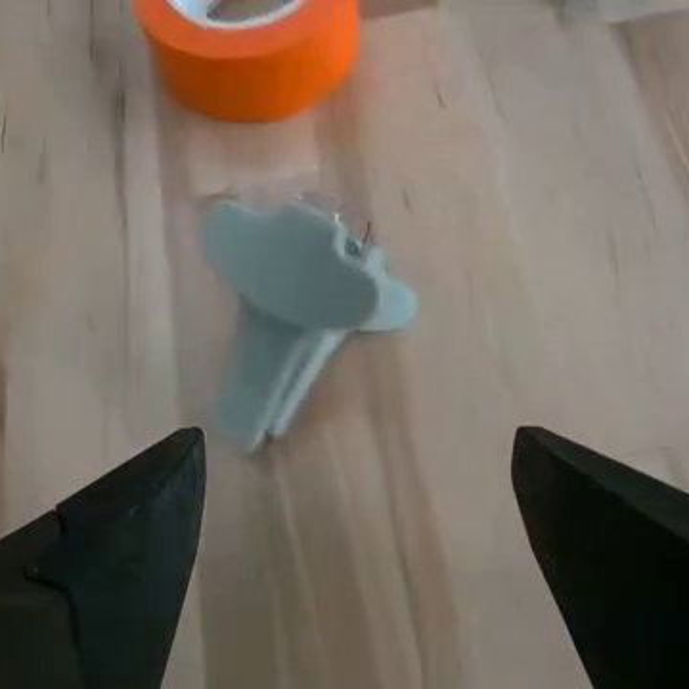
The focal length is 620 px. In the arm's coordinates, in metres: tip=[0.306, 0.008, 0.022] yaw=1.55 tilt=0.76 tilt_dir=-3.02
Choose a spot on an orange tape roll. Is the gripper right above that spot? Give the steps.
Orange tape roll: pixel (249, 69)
Spot straight below the gripper: (374, 484)
Offset right in the picture: about -0.027 m
Offset up in the picture: about 0.102 m
Picture right, in the arm's axes = (cos(yaw), sin(yaw)) = (cos(1.55), sin(1.55)) = (0.021, 1.000)
Picture up, in the arm's axes = (-sin(yaw), cos(yaw)) = (-1.000, 0.021)
Move = offset right * picture right + offset up * picture up = -0.027 * (0.021, 1.000) + 0.102 * (-1.000, 0.021) = (-0.103, -0.025) m
Target = tip + move = (0.306, 0.008) + (-0.103, -0.025) = (0.203, -0.017) m
Length of the move = sqrt((-0.103)^2 + (-0.025)^2) = 0.106 m
Lined up (within 0.02 m)? 0.106 >= 0.02, so no
